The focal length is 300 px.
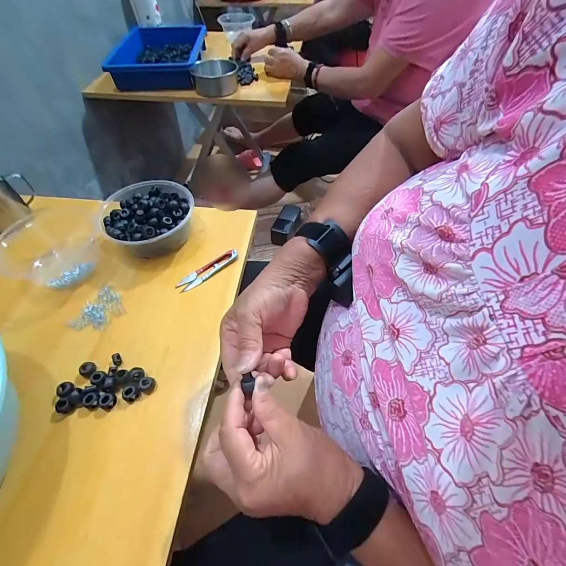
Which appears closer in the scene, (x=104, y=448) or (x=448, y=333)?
(x=448, y=333)

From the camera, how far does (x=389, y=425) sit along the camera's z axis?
0.643ft

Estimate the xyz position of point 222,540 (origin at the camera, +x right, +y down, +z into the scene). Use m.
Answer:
(-0.066, 0.278, 0.323)

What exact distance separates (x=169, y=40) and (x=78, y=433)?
1.205 metres

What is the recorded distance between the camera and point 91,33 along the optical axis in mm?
890

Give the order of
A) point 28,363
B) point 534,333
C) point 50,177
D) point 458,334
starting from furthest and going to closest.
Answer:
point 50,177, point 28,363, point 458,334, point 534,333

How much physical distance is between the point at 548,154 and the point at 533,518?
0.160m

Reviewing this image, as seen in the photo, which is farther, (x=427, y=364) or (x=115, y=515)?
(x=115, y=515)

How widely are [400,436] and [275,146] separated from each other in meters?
1.548

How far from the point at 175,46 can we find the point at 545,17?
1.197 meters

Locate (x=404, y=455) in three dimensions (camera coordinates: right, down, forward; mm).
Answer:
(75, 107, 185)

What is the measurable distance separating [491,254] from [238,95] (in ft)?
2.886

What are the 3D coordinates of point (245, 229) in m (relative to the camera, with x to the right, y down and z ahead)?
(-0.063, -0.091, 0.503)

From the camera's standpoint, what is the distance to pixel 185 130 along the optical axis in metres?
1.386

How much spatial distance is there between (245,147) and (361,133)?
76.5 centimetres

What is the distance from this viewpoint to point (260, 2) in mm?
1491

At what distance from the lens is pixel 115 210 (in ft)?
1.543

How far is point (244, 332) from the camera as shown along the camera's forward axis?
274 mm

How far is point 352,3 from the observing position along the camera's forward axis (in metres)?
0.890

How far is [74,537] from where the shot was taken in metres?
0.279

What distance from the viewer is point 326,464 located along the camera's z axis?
227 mm

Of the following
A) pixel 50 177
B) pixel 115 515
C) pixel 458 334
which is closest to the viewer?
pixel 458 334

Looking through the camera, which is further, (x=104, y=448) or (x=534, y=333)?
(x=104, y=448)
